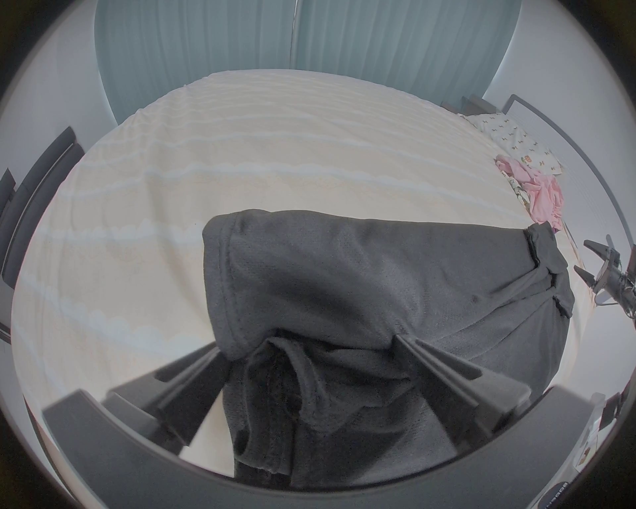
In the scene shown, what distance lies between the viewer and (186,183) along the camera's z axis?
4.93 inches

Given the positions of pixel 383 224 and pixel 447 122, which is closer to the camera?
pixel 383 224

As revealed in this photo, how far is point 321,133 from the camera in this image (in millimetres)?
200

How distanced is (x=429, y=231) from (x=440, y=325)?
0.260 ft

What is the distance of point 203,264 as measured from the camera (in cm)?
9.2

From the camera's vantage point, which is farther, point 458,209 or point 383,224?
point 458,209

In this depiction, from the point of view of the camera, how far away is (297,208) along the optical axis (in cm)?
12.9

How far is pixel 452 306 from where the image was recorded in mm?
101

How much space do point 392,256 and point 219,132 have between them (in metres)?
0.257

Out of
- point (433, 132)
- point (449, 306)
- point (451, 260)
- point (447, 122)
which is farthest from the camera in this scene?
point (447, 122)

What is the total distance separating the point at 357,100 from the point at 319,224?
0.456 metres

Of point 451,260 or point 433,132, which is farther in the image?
point 433,132

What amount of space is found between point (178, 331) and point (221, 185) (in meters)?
0.117

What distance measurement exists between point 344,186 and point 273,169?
2.66 inches

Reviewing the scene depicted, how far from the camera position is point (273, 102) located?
10.16 inches

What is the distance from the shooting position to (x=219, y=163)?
0.474 feet

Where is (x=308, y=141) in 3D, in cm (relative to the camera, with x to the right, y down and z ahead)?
(-1.0, -13.8, 18.5)

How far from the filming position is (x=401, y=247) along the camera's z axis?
4.57 inches

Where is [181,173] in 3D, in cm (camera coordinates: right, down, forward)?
(-13.4, -8.0, 13.2)

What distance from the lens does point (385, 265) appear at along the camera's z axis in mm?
106

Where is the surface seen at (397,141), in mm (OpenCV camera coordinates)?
(129, -184, 232)

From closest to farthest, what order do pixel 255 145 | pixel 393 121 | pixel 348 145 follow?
pixel 255 145, pixel 348 145, pixel 393 121

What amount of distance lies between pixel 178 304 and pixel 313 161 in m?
0.168
